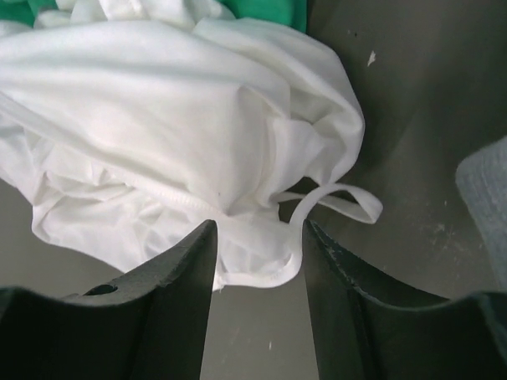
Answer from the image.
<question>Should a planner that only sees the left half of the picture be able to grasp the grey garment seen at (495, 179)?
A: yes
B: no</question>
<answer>B</answer>
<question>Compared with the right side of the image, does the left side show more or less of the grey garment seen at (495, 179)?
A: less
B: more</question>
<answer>A</answer>
